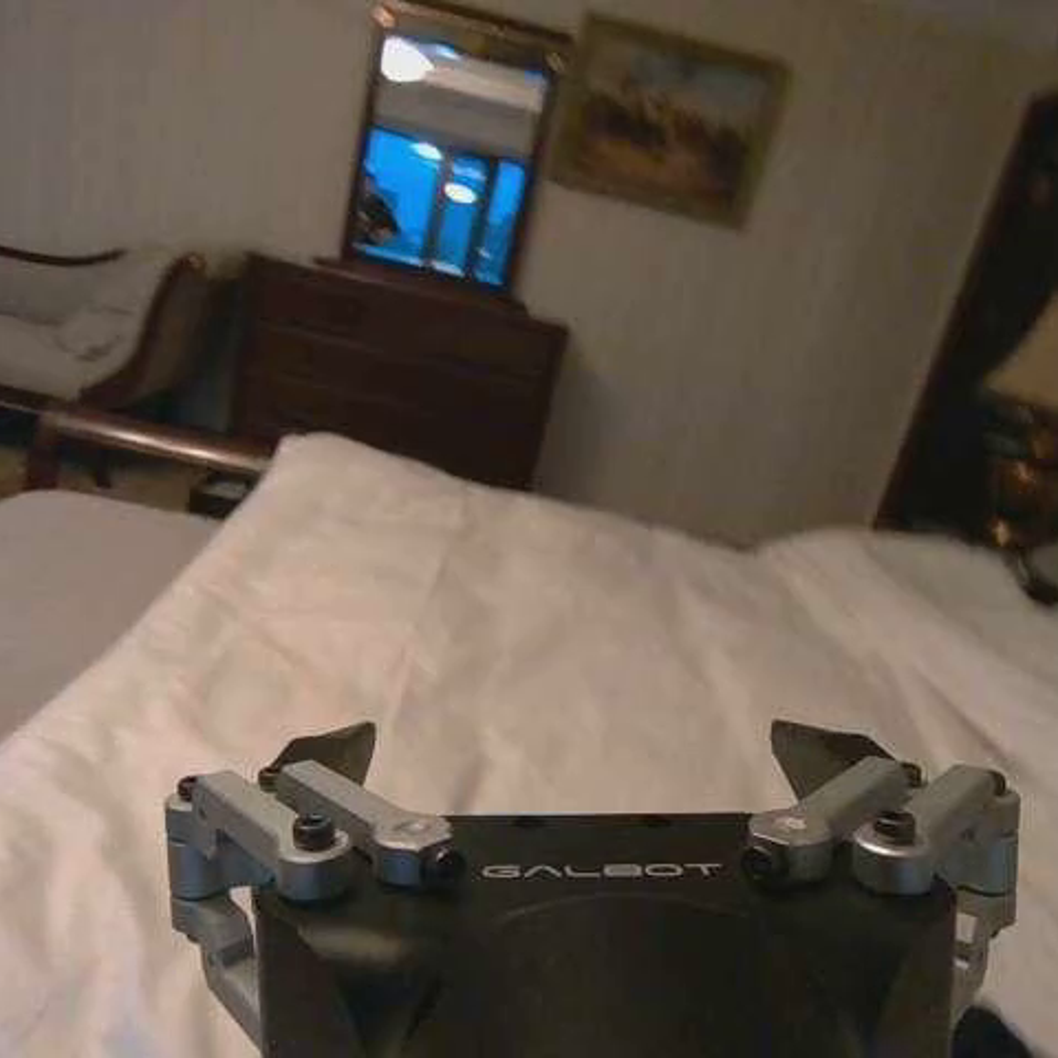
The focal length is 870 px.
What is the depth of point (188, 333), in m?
3.076
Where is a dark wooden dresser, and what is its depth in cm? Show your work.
Pixel: (428, 375)
Edge pixels: (242, 343), (547, 402)
Span in pixels = sqrt((547 - 242)**2 + (402 - 343)**2) = 311 px
Actual span ~ 110.9 cm
Depth = focal length * actual span / span in pixels = 870 * 110.9 / 311 = 310.2 cm
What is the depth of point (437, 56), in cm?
323.0
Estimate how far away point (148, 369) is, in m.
2.910
